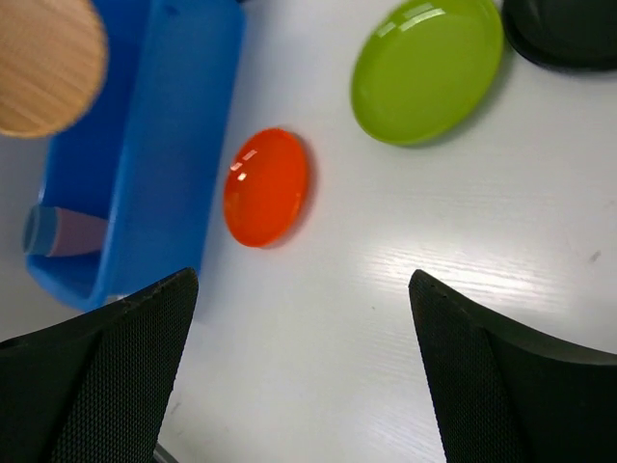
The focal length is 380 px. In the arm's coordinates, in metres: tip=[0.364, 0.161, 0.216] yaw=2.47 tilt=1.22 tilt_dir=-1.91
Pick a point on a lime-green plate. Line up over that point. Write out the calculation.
Lime-green plate: at (427, 69)
Going straight down, the gripper lands at: (482, 296)
Offset right in the picture ~ -0.027 m
Offset up in the picture ~ 0.210 m
Picture right, in the arm's axes = (cos(yaw), sin(yaw)) = (cos(2.47), sin(2.47)) = (-0.783, 0.622)
Picture up, in the arm's axes = (-sin(yaw), cos(yaw)) = (-0.622, -0.783)
Move = offset right * picture right + offset up * picture up = -0.027 * (-0.783, 0.622) + 0.210 * (-0.622, -0.783) = (-0.109, -0.181) m
Goal = tip + move = (0.364, 0.161) + (-0.109, -0.181) = (0.255, -0.020) m
Length of the move = sqrt((-0.109)**2 + (-0.181)**2) = 0.211 m
Lined up to begin with (within 0.02 m)? 0.211 >= 0.02, so no
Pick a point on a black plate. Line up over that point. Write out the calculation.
Black plate: at (564, 33)
Going straight down, the gripper lands at: (482, 296)
Offset right in the picture ~ 0.081 m
Offset up in the picture ~ 0.192 m
Picture right, in the arm's axes = (cos(yaw), sin(yaw)) = (cos(2.47), sin(2.47)) = (-0.783, 0.622)
Picture up, in the arm's axes = (-sin(yaw), cos(yaw)) = (-0.622, -0.783)
Move = offset right * picture right + offset up * picture up = 0.081 * (-0.783, 0.622) + 0.192 * (-0.622, -0.783) = (-0.183, -0.100) m
Goal = tip + move = (0.364, 0.161) + (-0.183, -0.100) = (0.181, 0.061) m
Length of the move = sqrt((-0.183)**2 + (-0.100)**2) = 0.209 m
Lined up to begin with (within 0.02 m)? 0.209 >= 0.02, so no
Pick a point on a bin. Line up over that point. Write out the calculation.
Bin: at (174, 125)
Going straight down, the gripper lands at: (482, 296)
Offset right in the picture ~ -0.331 m
Offset up in the picture ~ 0.222 m
Picture right, in the arm's axes = (cos(yaw), sin(yaw)) = (cos(2.47), sin(2.47)) = (-0.783, 0.622)
Picture up, in the arm's axes = (-sin(yaw), cos(yaw)) = (-0.622, -0.783)
Move = offset right * picture right + offset up * picture up = -0.331 * (-0.783, 0.622) + 0.222 * (-0.622, -0.783) = (0.121, -0.380) m
Goal = tip + move = (0.364, 0.161) + (0.121, -0.380) = (0.485, -0.219) m
Length of the move = sqrt(0.121**2 + (-0.380)**2) = 0.399 m
Lined up to begin with (within 0.02 m)? 0.399 >= 0.02, so no
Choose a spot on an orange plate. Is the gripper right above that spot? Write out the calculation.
Orange plate: at (265, 187)
Going straight down, the gripper lands at: (482, 296)
Offset right in the picture ~ -0.249 m
Offset up in the picture ~ 0.143 m
Picture right, in the arm's axes = (cos(yaw), sin(yaw)) = (cos(2.47), sin(2.47)) = (-0.783, 0.622)
Picture up, in the arm's axes = (-sin(yaw), cos(yaw)) = (-0.622, -0.783)
Move = offset right * picture right + offset up * picture up = -0.249 * (-0.783, 0.622) + 0.143 * (-0.622, -0.783) = (0.106, -0.267) m
Goal = tip + move = (0.364, 0.161) + (0.106, -0.267) = (0.470, -0.106) m
Length of the move = sqrt(0.106**2 + (-0.267)**2) = 0.287 m
Lined up (within 0.02 m)? 0.287 >= 0.02, so no
